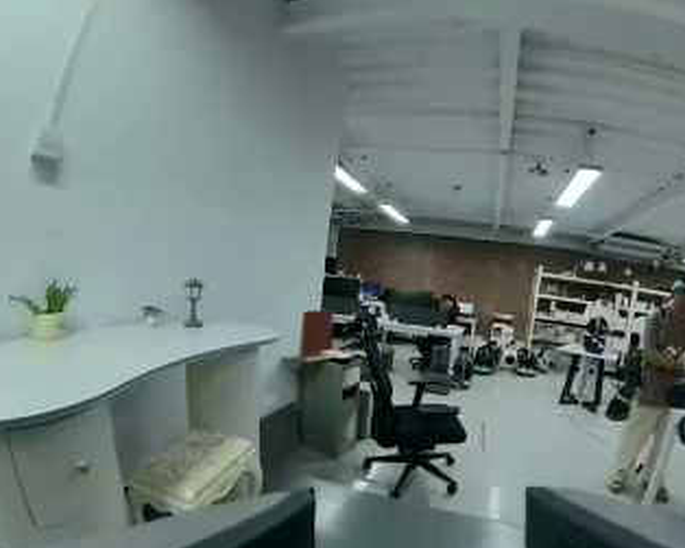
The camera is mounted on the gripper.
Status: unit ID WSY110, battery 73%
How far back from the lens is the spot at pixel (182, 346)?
3.4 feet.
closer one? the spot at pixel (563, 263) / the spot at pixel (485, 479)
The spot at pixel (485, 479).
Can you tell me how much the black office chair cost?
I can't tell what the chair cost just from looking at it.
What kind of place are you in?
I'm in a large open office or workshop with desks, shelves and ceiling lights.
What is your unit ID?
WSY110
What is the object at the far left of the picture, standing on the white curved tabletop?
A potted green plant
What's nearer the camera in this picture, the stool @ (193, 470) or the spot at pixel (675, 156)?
The stool @ (193, 470).
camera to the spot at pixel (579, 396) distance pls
11.4 feet.
